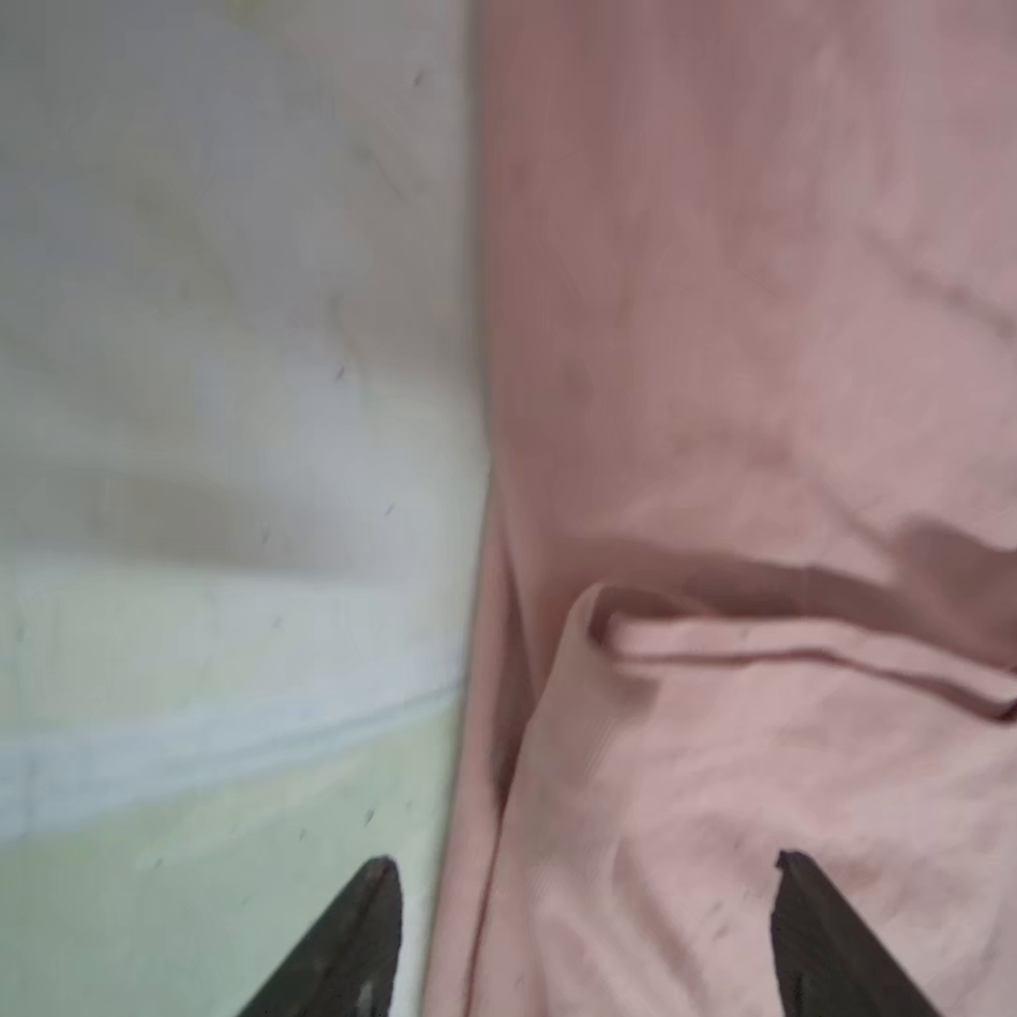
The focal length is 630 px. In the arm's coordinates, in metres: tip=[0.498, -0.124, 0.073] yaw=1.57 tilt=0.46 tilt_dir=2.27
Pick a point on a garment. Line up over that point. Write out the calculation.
Garment: pixel (902, 262)
Where the gripper would land: (497, 730)
Error right in the image: about 0.087 m
Error up in the image: about 0.099 m
Image right, in the arm's axes = (cos(yaw), sin(yaw)) = (cos(1.57), sin(1.57)) = (0.001, 1.000)
Image up, in the arm's axes = (-sin(yaw), cos(yaw)) = (-1.000, 0.001)
Move = error right * image right + error up * image up = 0.087 * (0.001, 1.000) + 0.099 * (-1.000, 0.001) = (-0.099, 0.087) m
Goal = tip + move = (0.498, -0.124) + (-0.099, 0.087) = (0.399, -0.037) m
Length of the move = sqrt((-0.099)^2 + 0.087^2) = 0.132 m
Lined up already (within 0.02 m)? 0.132 >= 0.02, so no
